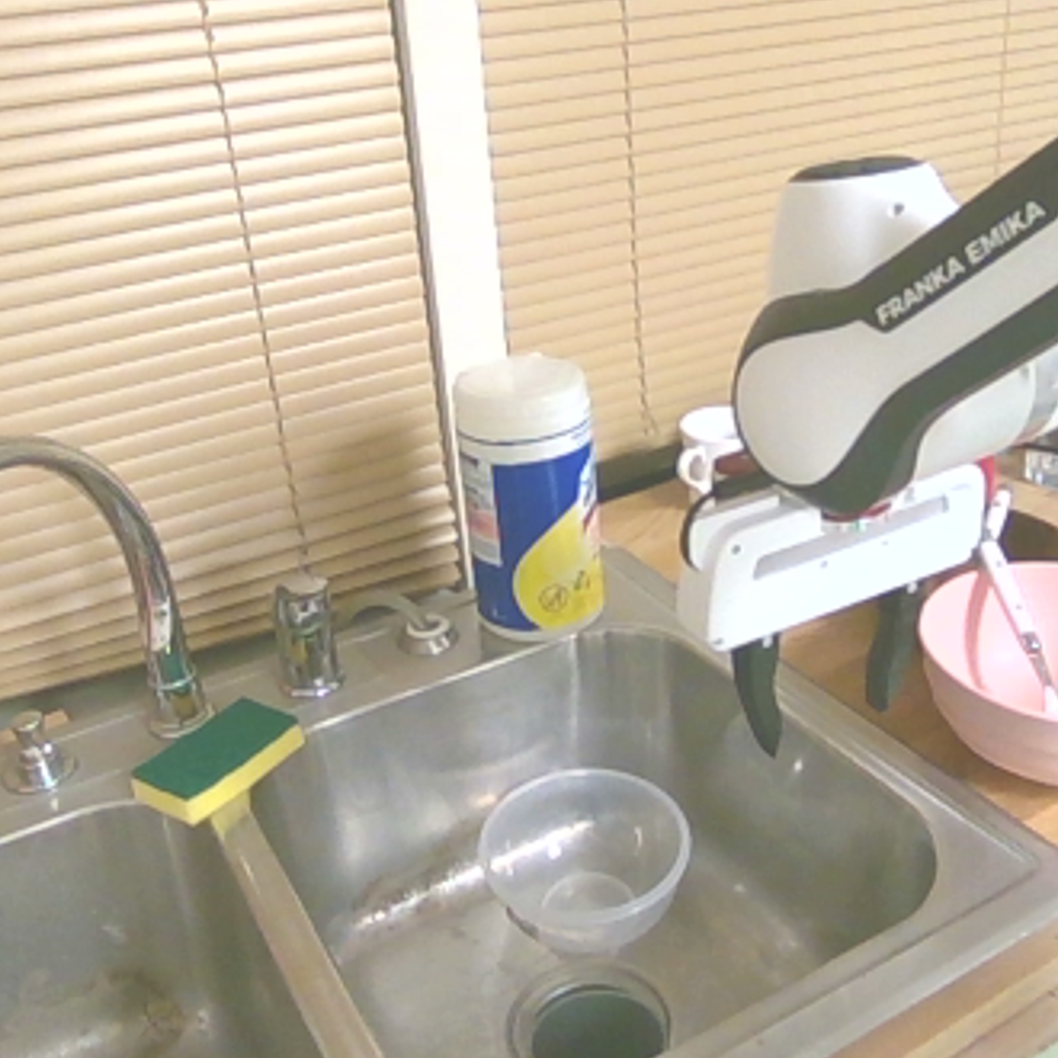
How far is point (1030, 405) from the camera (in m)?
0.570
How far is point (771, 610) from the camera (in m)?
0.709
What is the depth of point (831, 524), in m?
0.700
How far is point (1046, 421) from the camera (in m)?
0.586
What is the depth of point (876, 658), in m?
0.797
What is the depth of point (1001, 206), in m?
0.457
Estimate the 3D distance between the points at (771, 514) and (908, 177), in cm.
18.9
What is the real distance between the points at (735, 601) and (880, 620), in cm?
13.9
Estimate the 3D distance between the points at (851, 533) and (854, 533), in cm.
0.2
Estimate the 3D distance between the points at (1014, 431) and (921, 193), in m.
0.127
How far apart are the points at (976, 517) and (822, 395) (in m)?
0.273
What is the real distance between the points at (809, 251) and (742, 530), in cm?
15.1
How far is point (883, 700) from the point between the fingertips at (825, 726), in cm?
4.2
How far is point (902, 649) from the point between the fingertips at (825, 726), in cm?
6.8
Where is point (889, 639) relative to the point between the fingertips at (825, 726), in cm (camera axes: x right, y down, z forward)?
3.7, -5.6, -1.3
